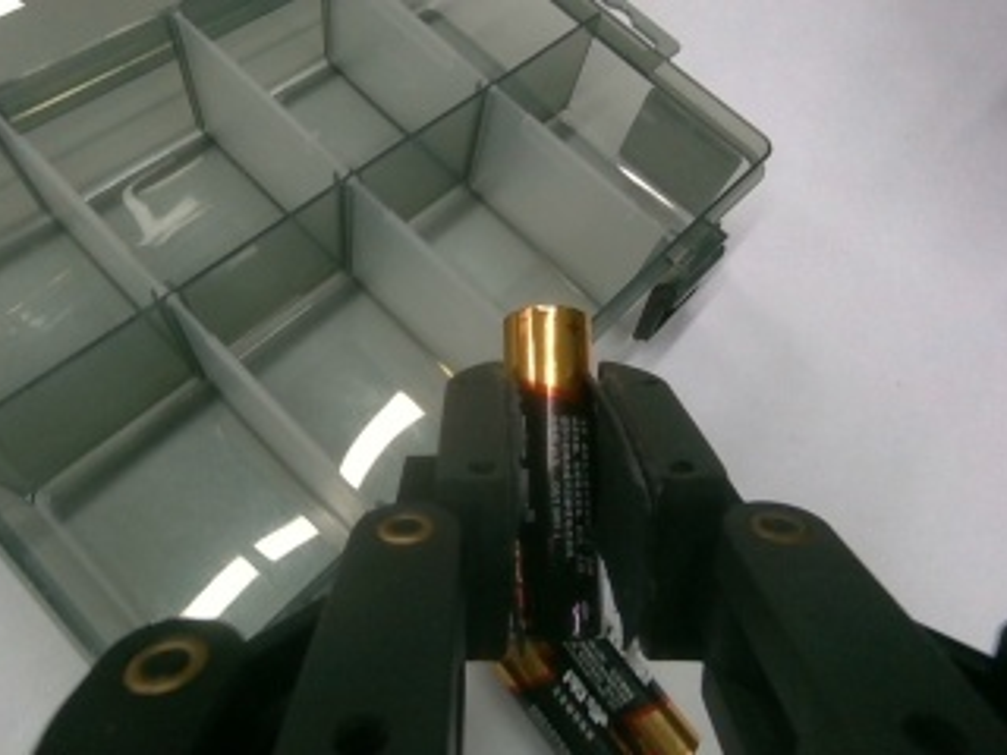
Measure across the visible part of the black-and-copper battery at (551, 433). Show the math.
True size ≈ 4.7 cm
Edge pixels: (545, 306), (562, 639)
Size in pixels = √((562 − 545)² + (639 − 306)²) = 333 px
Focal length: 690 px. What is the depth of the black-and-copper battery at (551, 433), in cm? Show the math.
Depth = focal length × true size ÷ size in pixels = 690 × 4.7 ÷ 333 = 9.7 cm
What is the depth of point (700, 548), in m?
0.075
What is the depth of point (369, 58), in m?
0.204
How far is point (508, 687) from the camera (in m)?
0.151
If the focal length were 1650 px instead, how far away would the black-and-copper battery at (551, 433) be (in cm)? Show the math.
Depth = focal length × true size ÷ size in pixels = 1650 × 4.7 ÷ 333 = 23.3 cm
